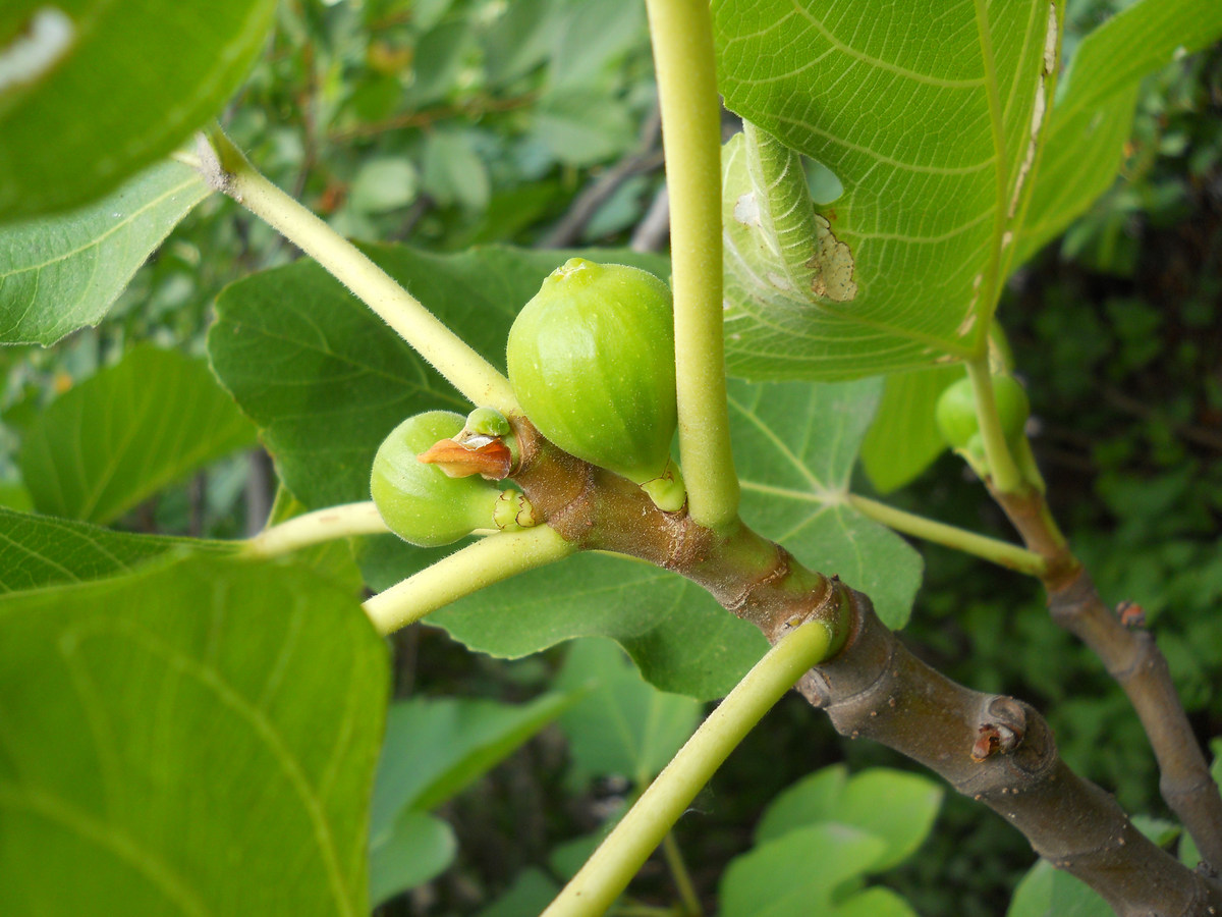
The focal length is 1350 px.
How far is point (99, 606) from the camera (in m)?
0.130
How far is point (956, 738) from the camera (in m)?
0.189
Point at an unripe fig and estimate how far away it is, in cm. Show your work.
Pixel: (600, 366)
Edge pixels: (570, 258), (629, 478)
Span in pixels = sqrt((629 - 570)**2 + (478 - 258)**2) = 228 px
Real span ~ 2.8 cm
Depth = focal length * real span / span in pixels = 1350 * 2.8 / 228 = 16.6 cm
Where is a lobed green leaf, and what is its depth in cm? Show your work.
Pixel: (127, 435)
Edge pixels: (24, 482), (222, 391)
Span in pixels = sqrt((222 - 24)**2 + (482 - 391)**2) = 218 px
Real span ~ 5.6 cm
Depth = focal length * real span / span in pixels = 1350 * 5.6 / 218 = 34.7 cm
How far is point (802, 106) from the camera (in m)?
0.181
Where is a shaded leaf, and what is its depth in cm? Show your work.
Pixel: (385, 383)
Edge pixels: (258, 275), (717, 696)
Span in pixels = sqrt((717 - 258)**2 + (696 - 275)**2) = 623 px
Real span ~ 11.0 cm
Depth = focal length * real span / span in pixels = 1350 * 11.0 / 623 = 23.8 cm
